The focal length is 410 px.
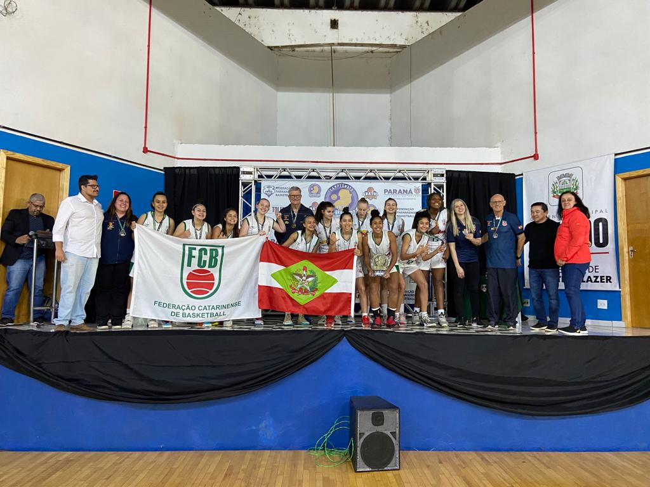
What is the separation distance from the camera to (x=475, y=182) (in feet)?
23.1

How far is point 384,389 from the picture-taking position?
3.41m

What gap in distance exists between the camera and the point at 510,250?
4.42m

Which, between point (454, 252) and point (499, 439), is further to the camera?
point (454, 252)

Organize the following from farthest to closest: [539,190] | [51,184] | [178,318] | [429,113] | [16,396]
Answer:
1. [429,113]
2. [539,190]
3. [51,184]
4. [178,318]
5. [16,396]

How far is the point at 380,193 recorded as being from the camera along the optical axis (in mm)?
6754

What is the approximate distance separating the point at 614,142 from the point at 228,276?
5.40 m

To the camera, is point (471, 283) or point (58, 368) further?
point (471, 283)

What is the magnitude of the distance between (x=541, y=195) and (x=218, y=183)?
207 inches

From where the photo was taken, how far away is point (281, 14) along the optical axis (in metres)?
9.69

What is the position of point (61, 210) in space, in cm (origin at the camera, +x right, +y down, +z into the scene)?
(-246, -31, 383)

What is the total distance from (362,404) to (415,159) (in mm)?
5176

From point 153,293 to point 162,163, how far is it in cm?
356

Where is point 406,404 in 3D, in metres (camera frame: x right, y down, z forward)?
(0.68, 1.33, 3.39)

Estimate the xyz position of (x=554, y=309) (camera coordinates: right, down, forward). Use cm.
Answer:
(241, 69, 429)

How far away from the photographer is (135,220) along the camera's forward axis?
176 inches

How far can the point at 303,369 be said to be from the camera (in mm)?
3439

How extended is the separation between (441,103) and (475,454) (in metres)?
7.04

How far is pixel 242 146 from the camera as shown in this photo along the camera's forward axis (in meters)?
7.18

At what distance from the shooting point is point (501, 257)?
4426 millimetres

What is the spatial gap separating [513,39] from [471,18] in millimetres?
1196

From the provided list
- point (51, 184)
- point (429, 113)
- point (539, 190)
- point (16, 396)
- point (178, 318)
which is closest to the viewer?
point (16, 396)

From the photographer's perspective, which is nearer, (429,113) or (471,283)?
(471,283)
